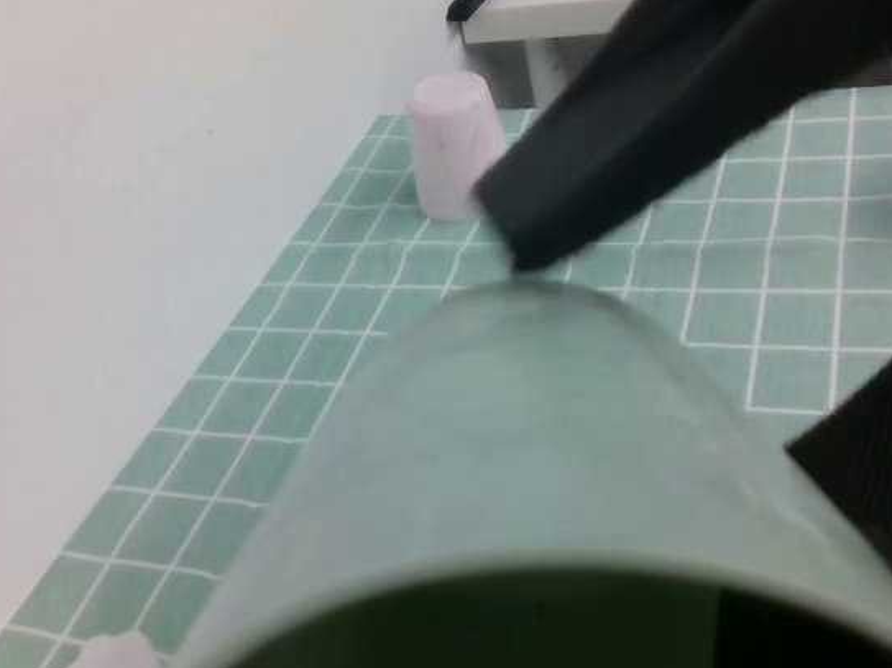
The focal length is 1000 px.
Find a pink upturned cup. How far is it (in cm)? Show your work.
Pixel: (452, 143)
Edges: (451, 73), (465, 220)
Apparent size = √((465 - 451)² + (220 - 73)²) = 148 px
Actual size ≈ 9.4 cm
Depth = focal length × actual size / apparent size = 1000 × 9.4 / 148 = 63.5 cm
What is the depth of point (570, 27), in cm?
87.8
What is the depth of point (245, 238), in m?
0.64
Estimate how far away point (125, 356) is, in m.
0.55
